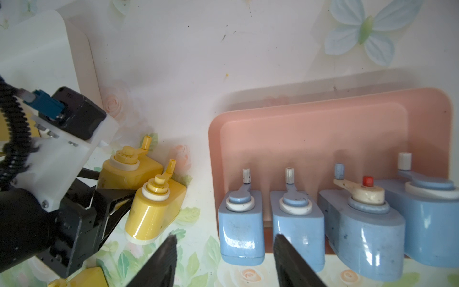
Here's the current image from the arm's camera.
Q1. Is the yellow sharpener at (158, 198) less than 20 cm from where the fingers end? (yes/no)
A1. Yes.

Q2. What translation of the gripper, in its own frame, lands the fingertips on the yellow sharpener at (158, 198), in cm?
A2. The gripper should go 8.7 cm left, 5.7 cm down and 9.5 cm forward.

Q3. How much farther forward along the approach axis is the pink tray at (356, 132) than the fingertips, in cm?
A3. About 14.7 cm, forward only.

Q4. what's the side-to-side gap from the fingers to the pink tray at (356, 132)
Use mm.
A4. 179 mm right, approximately.

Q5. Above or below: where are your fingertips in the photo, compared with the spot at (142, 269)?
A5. The fingertips appear above the spot at (142, 269) in the photo.

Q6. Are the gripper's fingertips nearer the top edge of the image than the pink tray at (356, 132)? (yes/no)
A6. No.

